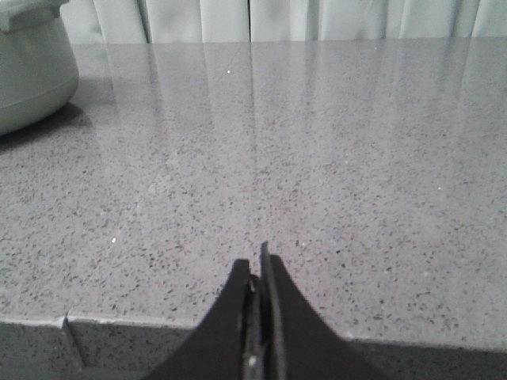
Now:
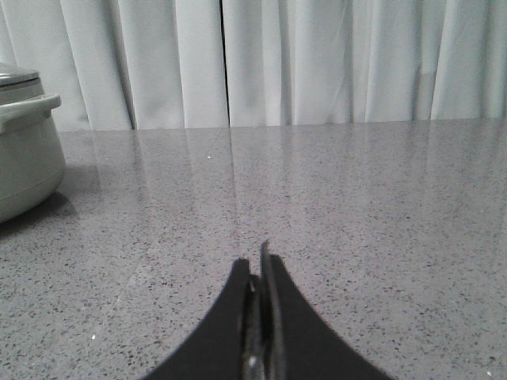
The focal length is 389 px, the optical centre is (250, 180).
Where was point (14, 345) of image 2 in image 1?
[34, 245]
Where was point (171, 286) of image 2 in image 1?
[191, 195]
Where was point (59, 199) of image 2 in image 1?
[73, 110]
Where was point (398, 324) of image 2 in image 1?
[430, 238]
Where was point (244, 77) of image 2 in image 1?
out of view
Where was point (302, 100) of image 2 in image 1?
[331, 12]
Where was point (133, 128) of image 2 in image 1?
[148, 41]
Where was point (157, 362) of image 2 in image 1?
[178, 265]
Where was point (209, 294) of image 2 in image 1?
[230, 204]
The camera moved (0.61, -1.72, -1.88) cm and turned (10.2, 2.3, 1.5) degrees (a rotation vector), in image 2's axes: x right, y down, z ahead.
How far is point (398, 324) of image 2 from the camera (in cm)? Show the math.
In image 1: (430, 238)
Lens distortion: small
With the camera's turn undone = (430, 238) rotated by (-10.2, -2.3, -1.5) degrees = (421, 305)
Shift in x = 421 - 398 = 23 px
Pixels from centre = 421 - 250 = 171 px
Depth = (focal length * move right - pixels from centre * move ahead) / shift = (389 * 0.61 - 171 * (-1.88)) / 23 = (237.29 - (-321.48)) / 23 = 558.77 / 23 = 24.3 cm
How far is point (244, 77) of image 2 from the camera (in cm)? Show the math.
In image 1: out of view, so can't triangulate
Estimated depth ≈ 74.8 cm
